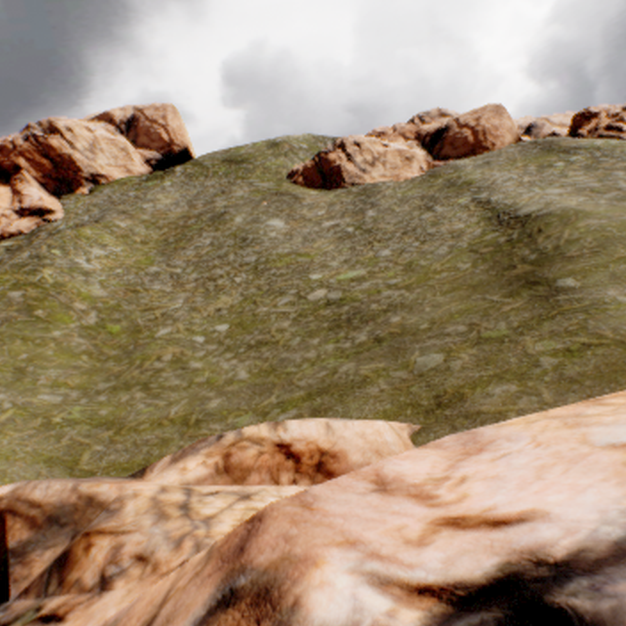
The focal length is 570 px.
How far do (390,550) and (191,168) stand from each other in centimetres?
7738

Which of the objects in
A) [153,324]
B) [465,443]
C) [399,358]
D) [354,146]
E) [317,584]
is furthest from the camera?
[354,146]

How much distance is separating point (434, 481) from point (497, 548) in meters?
1.30

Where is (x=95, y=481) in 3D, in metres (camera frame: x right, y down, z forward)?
(-5.32, 4.15, 14.42)

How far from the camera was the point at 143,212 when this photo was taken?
61845mm

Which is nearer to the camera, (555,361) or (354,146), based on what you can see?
(555,361)

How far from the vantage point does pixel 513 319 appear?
68.3ft

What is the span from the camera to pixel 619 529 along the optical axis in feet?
9.61

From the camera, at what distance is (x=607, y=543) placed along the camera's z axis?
2.82 metres

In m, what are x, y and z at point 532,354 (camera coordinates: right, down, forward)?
(7.04, 1.32, 17.67)

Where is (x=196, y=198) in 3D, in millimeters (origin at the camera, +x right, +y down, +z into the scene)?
(-12952, -13037, 65732)

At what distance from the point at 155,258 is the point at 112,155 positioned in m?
40.7

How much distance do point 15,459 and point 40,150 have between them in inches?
2568

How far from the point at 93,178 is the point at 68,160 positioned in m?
3.52

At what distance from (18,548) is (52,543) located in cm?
66

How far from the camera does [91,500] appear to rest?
1328 centimetres

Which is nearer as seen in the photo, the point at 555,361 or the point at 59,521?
the point at 59,521

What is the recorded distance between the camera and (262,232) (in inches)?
1847

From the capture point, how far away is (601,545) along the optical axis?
2812 millimetres

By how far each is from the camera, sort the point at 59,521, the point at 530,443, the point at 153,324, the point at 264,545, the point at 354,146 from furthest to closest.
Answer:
the point at 354,146
the point at 153,324
the point at 59,521
the point at 530,443
the point at 264,545

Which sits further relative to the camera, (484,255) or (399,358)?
(484,255)

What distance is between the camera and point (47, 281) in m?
38.6

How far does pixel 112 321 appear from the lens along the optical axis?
114ft
